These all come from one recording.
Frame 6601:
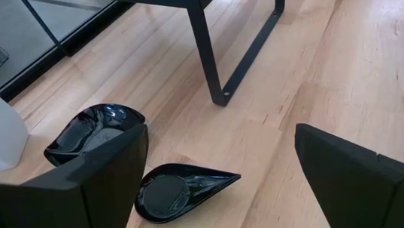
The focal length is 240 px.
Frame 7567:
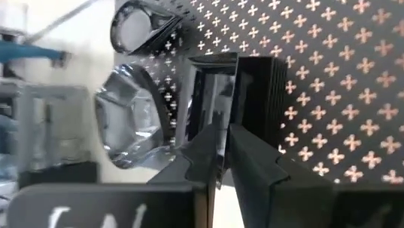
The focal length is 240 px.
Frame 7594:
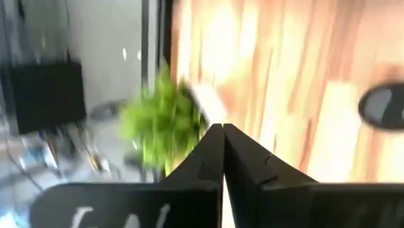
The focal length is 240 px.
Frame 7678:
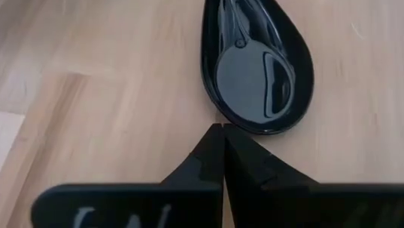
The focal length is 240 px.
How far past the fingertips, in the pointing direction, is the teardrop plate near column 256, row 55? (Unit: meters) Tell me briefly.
Estimated 0.017 m.
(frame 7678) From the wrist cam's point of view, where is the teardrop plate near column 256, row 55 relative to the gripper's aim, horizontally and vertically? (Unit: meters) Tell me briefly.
0.015 m right and 0.034 m up, roughly.
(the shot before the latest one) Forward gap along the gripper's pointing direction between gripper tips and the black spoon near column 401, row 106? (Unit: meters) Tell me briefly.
Something like 0.125 m.
